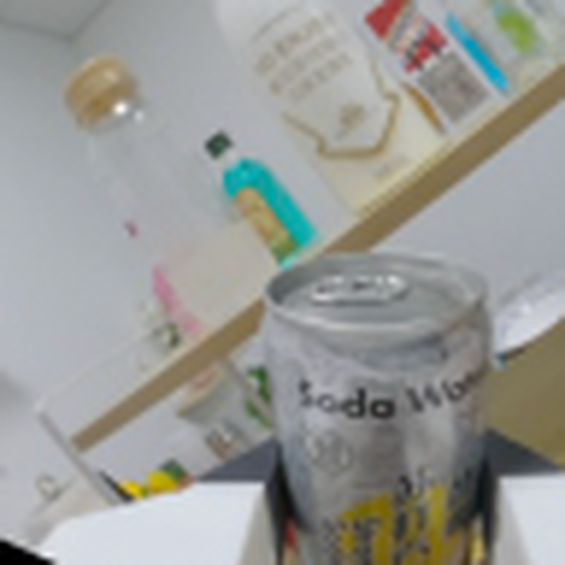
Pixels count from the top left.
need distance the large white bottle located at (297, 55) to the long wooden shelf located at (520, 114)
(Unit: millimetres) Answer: approx 92 millimetres
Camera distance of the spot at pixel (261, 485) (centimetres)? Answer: Depth: 10.9 centimetres.
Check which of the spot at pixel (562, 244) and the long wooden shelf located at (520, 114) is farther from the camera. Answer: The spot at pixel (562, 244) is further away.
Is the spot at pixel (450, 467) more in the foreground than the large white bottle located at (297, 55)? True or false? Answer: True
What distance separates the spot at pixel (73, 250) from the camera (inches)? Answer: Looks like 60.3 inches.
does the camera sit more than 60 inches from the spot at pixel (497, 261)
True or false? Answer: True
